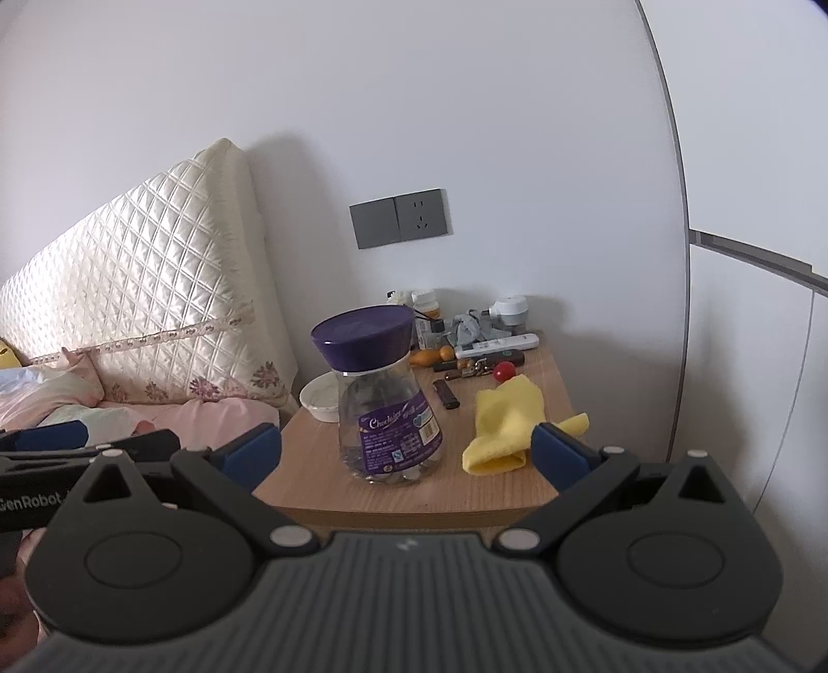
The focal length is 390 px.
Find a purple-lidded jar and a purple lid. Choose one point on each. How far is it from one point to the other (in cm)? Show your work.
Purple-lidded jar: at (389, 430), depth ≈ 35.0 cm
Purple lid: at (363, 339), depth ≈ 31.9 cm
Difference across the image ≈ 8.6 cm
Depth difference = 35.0 − 31.9 = 3.1 cm
Distance = √(difference across the image² + depth difference²) = √(8.6² + 3.1²) = 9.1 cm
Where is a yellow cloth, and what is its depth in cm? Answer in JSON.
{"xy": [507, 412], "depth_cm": 38.4}
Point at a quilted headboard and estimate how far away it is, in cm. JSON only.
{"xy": [159, 283], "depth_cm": 65.7}
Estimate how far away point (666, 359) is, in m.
0.666
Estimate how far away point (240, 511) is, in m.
0.061
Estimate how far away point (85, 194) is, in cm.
76.2
